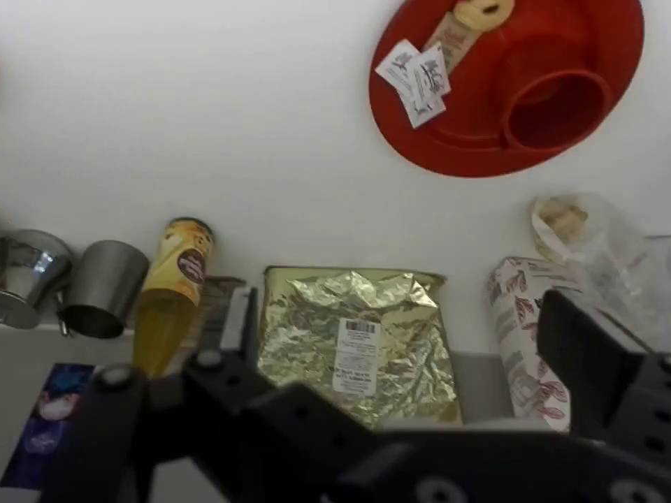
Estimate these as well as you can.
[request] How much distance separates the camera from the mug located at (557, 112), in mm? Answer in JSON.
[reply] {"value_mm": 563}
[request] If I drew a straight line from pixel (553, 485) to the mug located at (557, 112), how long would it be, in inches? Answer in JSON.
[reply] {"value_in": 22}
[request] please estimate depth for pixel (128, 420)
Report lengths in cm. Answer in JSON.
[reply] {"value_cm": 9}
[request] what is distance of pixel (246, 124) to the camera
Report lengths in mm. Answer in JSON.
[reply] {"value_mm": 615}
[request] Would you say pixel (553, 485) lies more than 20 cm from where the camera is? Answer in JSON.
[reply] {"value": false}
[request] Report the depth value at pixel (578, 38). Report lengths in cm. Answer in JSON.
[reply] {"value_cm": 53}
